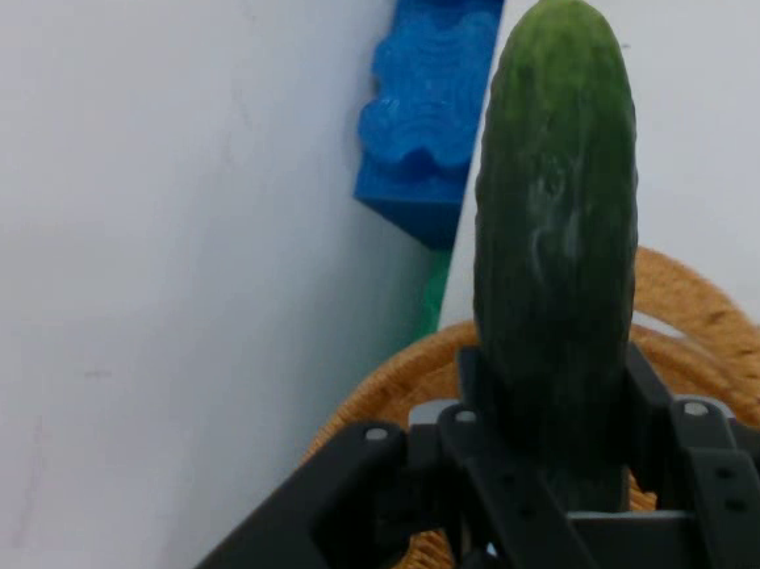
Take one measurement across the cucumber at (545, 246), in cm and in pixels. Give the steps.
Physical span ~ 3.2 cm
Edge pixels: (476, 246), (635, 248)
Span in the image = sqrt((635 - 476)**2 + (248 - 246)**2) = 159 px
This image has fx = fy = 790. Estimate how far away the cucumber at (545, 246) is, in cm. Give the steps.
Depth = focal length * physical span / span in the image = 790 * 3.2 / 159 = 15.9 cm
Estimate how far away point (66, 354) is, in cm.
48.8
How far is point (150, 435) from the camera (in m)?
0.550
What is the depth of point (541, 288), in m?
0.154
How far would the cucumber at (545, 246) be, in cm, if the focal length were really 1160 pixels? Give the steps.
Depth = focal length * physical span / span in the image = 1160 * 3.2 / 159 = 23.3 cm
